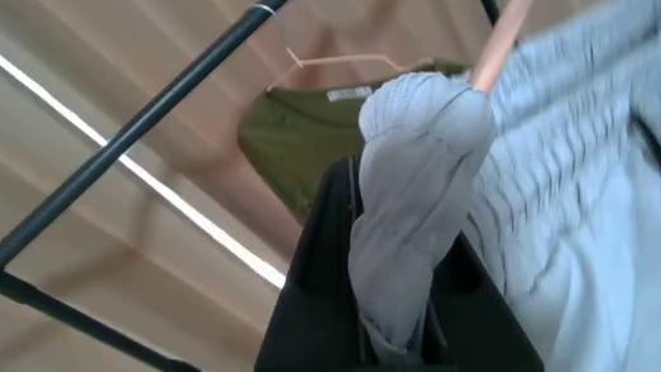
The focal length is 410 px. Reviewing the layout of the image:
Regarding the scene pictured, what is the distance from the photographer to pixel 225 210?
69.0 centimetres

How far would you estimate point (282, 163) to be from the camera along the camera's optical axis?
2.207ft

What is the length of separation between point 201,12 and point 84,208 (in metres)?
0.355

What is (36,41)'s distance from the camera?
529 millimetres

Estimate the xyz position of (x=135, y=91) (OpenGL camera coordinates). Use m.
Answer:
(-0.291, 0.141, -0.620)

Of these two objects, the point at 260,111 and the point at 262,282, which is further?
the point at 262,282

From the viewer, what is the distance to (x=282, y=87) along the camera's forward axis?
22.31 inches

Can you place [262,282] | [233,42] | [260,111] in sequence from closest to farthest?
1. [233,42]
2. [260,111]
3. [262,282]

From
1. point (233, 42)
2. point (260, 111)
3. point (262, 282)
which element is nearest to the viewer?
point (233, 42)

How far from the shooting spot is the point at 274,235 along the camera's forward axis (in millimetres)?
777

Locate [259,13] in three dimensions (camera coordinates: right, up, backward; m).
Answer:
(-0.080, 0.195, -0.467)

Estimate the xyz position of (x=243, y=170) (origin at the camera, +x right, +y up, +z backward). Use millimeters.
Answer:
(-155, 29, -732)

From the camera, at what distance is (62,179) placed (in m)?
0.610

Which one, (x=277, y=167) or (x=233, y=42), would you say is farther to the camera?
(x=277, y=167)

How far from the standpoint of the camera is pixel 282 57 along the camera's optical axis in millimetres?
671

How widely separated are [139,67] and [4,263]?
0.311m

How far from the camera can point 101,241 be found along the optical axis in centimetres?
68.5

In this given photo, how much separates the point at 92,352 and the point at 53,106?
439 mm

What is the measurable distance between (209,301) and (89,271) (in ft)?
0.786

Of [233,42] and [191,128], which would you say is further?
[191,128]

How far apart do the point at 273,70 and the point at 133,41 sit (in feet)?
0.673

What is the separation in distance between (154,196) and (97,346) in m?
0.314

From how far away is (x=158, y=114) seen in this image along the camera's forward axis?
46.0 cm
